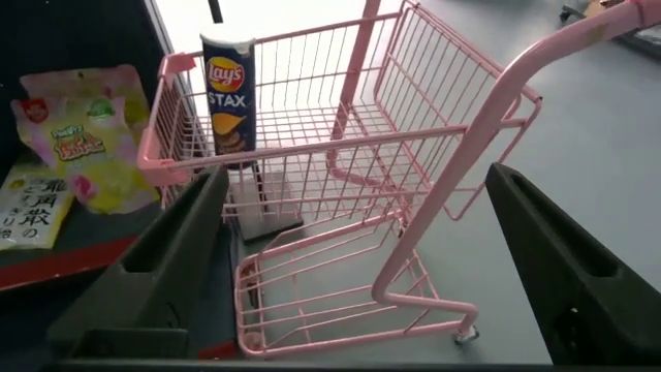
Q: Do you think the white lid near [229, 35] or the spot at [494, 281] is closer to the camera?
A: The white lid near [229, 35]
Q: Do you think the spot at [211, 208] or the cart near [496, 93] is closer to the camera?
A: The spot at [211, 208]
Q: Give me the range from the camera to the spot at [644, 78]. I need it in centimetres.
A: 203.1 cm
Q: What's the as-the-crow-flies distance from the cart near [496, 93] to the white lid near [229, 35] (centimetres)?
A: 31.6 cm
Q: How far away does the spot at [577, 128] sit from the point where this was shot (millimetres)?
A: 1710 mm
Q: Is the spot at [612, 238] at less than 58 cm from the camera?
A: No
